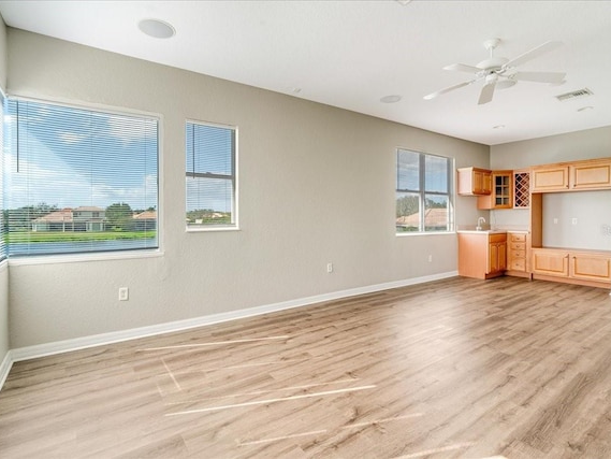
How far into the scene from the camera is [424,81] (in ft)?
13.4

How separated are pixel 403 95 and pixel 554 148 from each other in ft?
14.1

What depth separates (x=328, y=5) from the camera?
2658 millimetres

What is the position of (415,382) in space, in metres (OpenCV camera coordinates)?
(0.83, 1.15, 2.56)

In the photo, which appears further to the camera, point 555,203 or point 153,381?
point 555,203

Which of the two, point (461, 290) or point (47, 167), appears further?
point (461, 290)

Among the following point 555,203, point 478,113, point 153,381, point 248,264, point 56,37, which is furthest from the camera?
point 555,203

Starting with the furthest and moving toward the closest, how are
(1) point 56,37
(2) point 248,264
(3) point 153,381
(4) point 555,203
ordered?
(4) point 555,203
(2) point 248,264
(1) point 56,37
(3) point 153,381

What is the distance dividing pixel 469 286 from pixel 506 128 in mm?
3006

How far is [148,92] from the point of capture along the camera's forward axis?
11.9 feet

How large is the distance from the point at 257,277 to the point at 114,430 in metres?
2.44

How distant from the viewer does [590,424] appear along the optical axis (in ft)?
6.67

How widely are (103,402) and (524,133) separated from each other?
307 inches

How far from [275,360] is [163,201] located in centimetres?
204

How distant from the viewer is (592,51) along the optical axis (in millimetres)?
3310

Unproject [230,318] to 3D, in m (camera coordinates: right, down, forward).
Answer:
(-0.90, 1.07, 4.13)

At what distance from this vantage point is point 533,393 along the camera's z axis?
7.76 feet

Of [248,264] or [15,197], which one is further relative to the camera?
[248,264]

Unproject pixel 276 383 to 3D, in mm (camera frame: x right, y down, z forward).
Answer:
(-217, 1159, 2584)

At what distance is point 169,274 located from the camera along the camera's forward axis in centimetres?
373

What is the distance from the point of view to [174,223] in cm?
376

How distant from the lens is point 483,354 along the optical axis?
9.99 feet

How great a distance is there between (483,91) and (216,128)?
9.66ft
